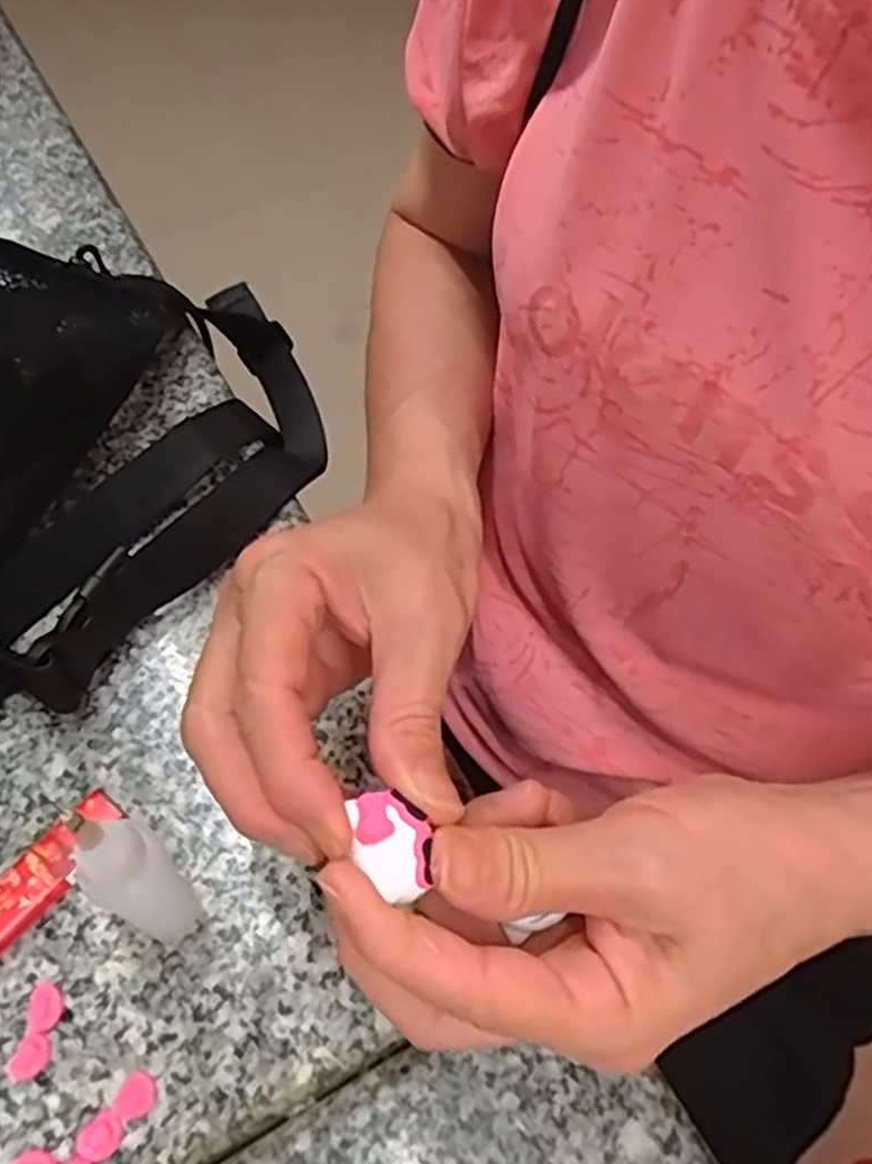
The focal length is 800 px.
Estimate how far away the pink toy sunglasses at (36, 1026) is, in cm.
24.1
